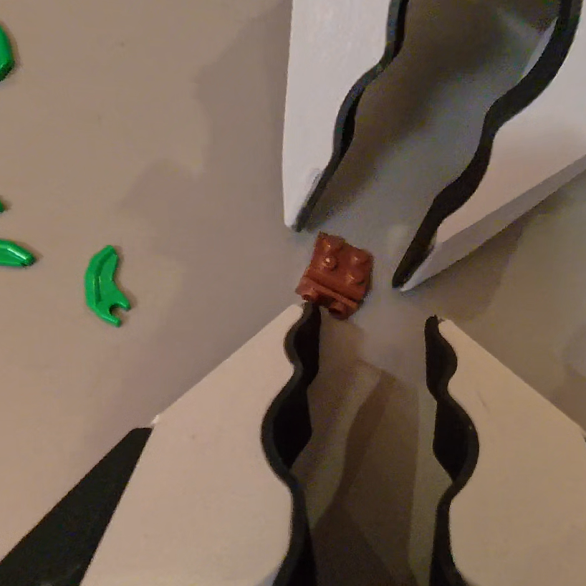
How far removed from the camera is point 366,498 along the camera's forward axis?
0.457 feet

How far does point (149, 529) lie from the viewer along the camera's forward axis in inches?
3.04

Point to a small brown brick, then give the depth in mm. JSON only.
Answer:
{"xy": [334, 281], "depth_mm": 154}

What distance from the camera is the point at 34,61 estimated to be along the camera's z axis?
164 millimetres

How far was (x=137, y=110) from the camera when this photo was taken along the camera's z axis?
0.547 feet

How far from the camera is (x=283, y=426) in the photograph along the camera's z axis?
3.74 inches

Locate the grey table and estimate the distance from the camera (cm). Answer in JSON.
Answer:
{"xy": [142, 61], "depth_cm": 17.3}

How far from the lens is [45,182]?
6.02 inches
